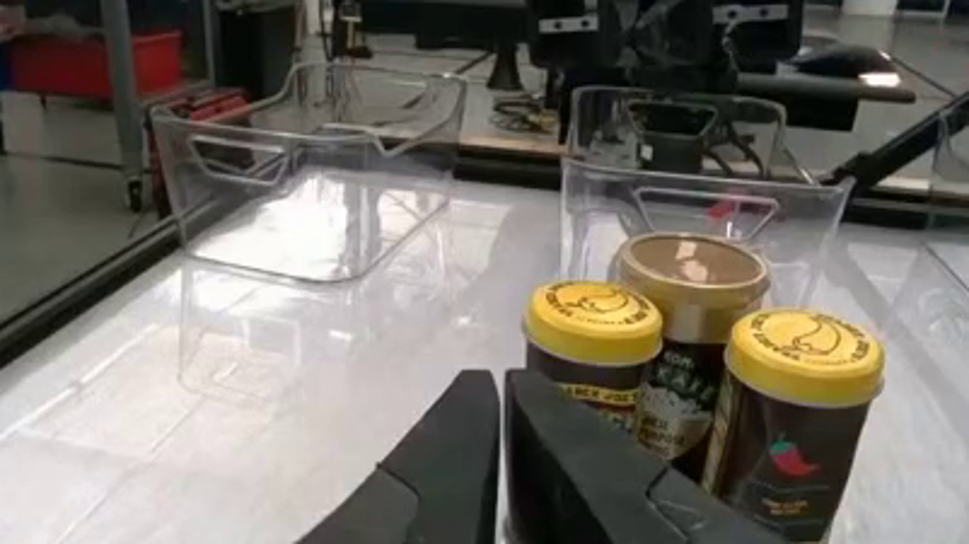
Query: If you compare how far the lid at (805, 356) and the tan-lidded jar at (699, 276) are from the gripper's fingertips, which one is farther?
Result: the tan-lidded jar
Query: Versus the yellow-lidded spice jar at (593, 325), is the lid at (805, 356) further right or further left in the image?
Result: right
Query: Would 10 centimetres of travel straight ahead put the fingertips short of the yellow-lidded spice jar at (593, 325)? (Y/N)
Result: Y
